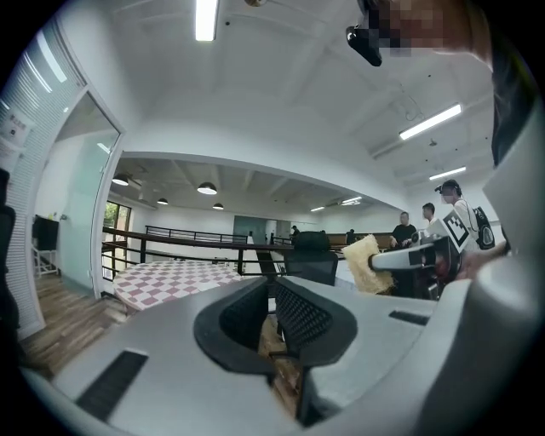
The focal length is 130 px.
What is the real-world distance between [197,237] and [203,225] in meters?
0.772

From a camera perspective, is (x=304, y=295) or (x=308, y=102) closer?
(x=304, y=295)

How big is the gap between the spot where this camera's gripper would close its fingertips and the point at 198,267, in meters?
1.339

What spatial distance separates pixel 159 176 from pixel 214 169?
2.709 metres

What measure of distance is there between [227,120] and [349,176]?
2.659 metres

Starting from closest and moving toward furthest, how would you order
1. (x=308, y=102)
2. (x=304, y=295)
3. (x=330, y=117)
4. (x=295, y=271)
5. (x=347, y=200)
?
(x=304, y=295) → (x=295, y=271) → (x=308, y=102) → (x=330, y=117) → (x=347, y=200)

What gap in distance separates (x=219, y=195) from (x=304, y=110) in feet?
17.750

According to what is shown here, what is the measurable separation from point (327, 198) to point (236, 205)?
484.2 cm

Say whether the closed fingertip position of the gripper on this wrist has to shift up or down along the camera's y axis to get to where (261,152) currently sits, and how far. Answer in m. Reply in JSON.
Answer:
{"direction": "up", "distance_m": 1.055}

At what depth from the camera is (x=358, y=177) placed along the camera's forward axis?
2.611m

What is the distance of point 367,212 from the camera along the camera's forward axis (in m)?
5.303

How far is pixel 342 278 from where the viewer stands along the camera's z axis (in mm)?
1079

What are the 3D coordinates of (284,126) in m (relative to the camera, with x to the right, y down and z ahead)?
(0.280, -1.702, 2.153)

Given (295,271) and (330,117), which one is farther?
(330,117)

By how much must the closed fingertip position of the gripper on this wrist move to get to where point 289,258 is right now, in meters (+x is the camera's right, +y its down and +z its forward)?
(0.158, 0.323, 0.974)

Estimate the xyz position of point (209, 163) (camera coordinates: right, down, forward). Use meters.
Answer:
(-0.919, -0.804, 1.780)

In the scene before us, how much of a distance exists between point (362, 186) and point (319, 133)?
5.130 ft

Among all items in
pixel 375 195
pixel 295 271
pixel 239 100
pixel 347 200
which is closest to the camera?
pixel 295 271

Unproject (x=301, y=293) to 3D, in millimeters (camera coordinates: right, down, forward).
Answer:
(21, 51, 75)

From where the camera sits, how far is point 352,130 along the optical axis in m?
2.559

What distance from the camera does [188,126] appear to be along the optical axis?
1.589 metres

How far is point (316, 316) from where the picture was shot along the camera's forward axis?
0.060 m

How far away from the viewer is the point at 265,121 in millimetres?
2034

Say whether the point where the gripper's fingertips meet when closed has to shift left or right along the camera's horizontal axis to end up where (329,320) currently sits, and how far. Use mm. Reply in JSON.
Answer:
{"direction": "right", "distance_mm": 23}

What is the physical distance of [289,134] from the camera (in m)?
2.149

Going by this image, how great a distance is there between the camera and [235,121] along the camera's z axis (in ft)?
6.077

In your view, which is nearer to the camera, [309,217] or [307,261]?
[307,261]
